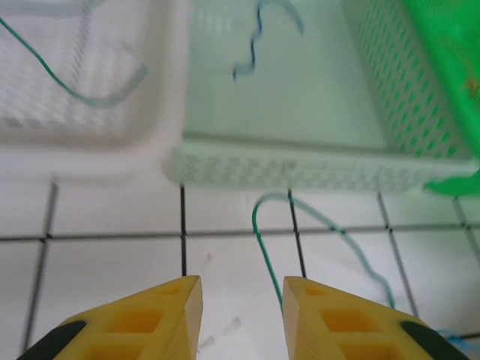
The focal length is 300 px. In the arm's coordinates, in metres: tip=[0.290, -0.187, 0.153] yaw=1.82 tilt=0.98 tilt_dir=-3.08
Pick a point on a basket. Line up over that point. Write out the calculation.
Basket: at (343, 106)
Going straight down, the gripper lands at: (188, 318)
Error right in the picture: about 0.160 m
Error up in the picture: about 0.227 m
Picture right, in the arm's axes = (cos(yaw), sin(yaw)) = (cos(1.82), sin(1.82)) = (-0.247, 0.969)
Picture up, in the arm's axes = (-sin(yaw), cos(yaw)) = (-0.969, -0.247)
Move = error right * picture right + error up * picture up = 0.160 * (-0.247, 0.969) + 0.227 * (-0.969, -0.247) = (-0.259, 0.099) m
Target = tip + move = (0.290, -0.187) + (-0.259, 0.099) = (0.031, -0.088) m
Length of the move = sqrt((-0.259)^2 + 0.099^2) = 0.277 m
Already lined up (within 0.02 m)? 0.277 >= 0.02, so no
